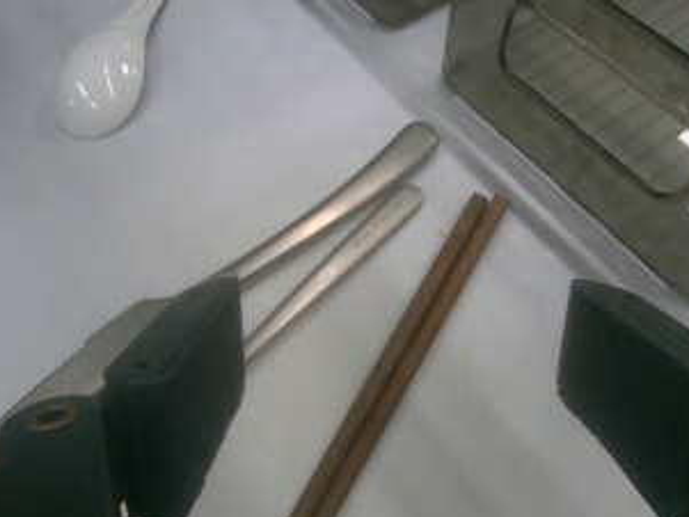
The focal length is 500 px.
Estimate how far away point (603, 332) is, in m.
0.086
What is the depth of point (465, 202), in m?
0.206
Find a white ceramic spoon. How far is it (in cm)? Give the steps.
Pixel: (101, 74)
Opposite edges: (70, 56), (143, 75)
Span in the image = √((143 − 70)² + (75 − 56)²) = 75 px
True span ≈ 3.4 cm
Distance from the camera = focal length × true span ÷ span in the image = 500 × 3.4 ÷ 75 = 22.7 cm
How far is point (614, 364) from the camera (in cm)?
8.3
